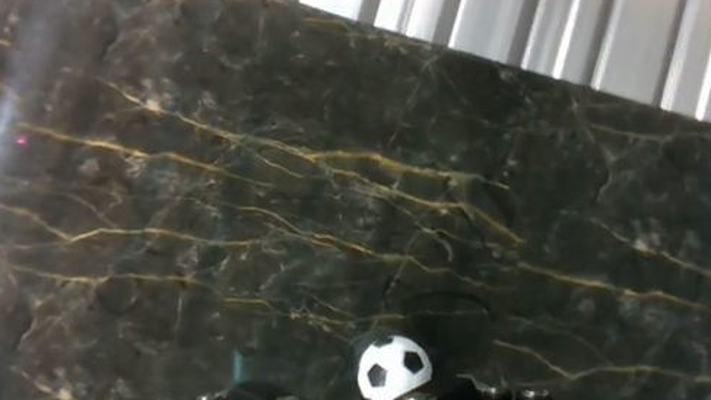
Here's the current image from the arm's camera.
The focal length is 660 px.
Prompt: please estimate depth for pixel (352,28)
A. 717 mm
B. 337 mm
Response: B

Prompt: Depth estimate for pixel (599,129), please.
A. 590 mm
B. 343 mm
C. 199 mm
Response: B

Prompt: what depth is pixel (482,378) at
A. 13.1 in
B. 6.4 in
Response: A

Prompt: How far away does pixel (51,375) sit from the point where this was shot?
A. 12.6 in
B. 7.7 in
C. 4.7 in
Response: A

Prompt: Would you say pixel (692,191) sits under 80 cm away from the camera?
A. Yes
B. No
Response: A

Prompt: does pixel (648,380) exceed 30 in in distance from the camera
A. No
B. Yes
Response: A

